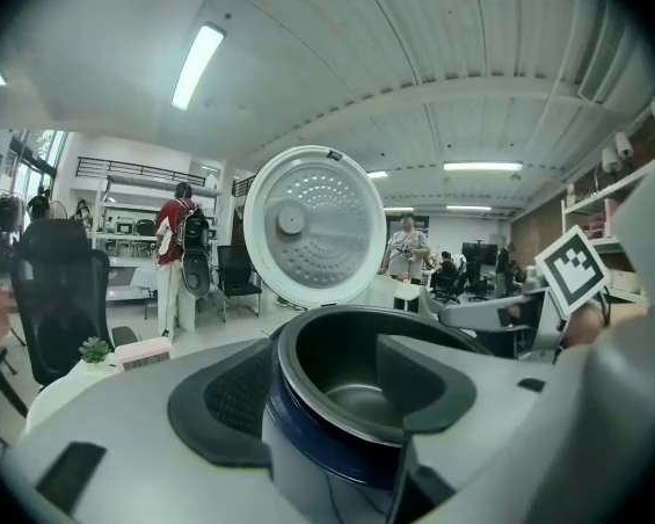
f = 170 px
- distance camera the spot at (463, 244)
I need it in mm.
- ~4271 millimeters.
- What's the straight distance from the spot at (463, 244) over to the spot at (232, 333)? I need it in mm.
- ~5726 millimeters.
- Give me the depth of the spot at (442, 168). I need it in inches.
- ~114 inches.
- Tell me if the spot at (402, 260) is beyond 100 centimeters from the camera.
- Yes.
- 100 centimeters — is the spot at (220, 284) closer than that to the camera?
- No.
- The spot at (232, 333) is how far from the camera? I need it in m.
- ~1.81 meters.
